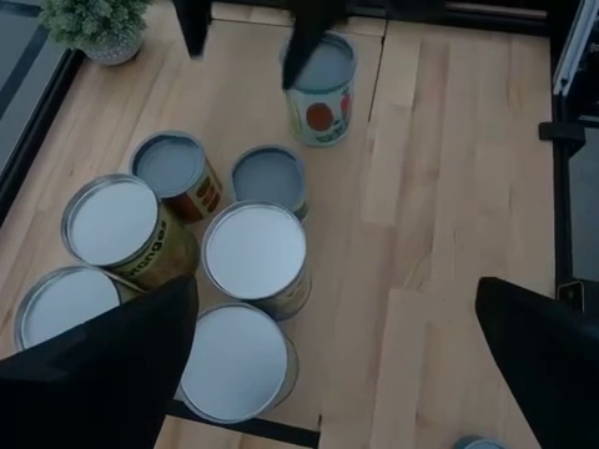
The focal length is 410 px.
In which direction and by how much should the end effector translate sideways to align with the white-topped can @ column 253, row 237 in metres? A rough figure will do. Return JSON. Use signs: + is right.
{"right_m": -0.05}

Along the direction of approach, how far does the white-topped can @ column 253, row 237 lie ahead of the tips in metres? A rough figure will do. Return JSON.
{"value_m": 0.15}

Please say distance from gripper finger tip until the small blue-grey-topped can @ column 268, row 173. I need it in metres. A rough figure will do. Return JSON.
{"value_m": 0.23}

